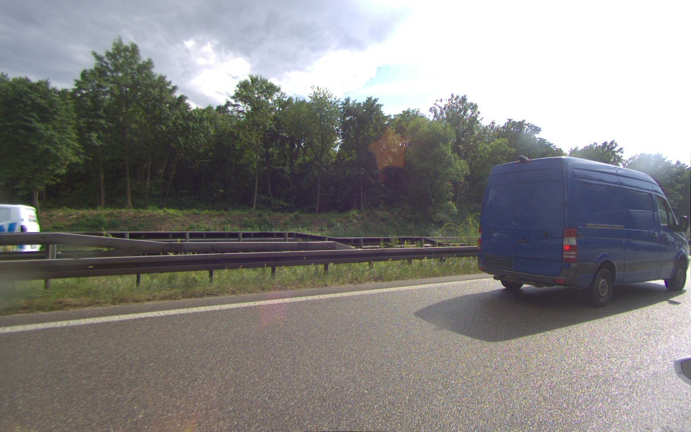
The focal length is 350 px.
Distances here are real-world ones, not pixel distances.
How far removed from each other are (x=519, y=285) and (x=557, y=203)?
56.4 inches

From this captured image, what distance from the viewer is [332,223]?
39.4 m

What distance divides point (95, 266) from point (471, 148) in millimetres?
62678

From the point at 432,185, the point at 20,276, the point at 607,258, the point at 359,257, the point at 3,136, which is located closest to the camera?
the point at 20,276

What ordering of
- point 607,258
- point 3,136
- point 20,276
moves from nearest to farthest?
point 20,276
point 607,258
point 3,136

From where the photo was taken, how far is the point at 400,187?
187 feet

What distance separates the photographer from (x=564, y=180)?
5992 mm

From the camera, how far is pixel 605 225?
6.61m

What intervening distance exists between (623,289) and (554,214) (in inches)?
152

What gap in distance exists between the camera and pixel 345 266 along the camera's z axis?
896cm

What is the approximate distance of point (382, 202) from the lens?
49.4 metres

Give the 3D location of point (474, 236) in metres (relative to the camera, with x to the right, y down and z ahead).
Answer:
(2.36, 0.33, 6.62)

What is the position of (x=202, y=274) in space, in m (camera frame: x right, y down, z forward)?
(-3.28, 1.21, 8.00)

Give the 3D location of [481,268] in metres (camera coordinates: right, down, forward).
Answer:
(2.46, 0.88, 6.54)

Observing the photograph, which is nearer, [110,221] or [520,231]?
[520,231]

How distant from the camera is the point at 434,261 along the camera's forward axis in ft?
33.4

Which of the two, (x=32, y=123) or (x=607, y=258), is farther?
(x=32, y=123)

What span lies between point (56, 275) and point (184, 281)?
2023 millimetres

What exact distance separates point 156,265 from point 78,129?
37.7m

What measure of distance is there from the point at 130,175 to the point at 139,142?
339 inches

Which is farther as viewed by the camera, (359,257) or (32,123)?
(32,123)

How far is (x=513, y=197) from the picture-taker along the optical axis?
19.8ft

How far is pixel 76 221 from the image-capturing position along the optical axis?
10.7m
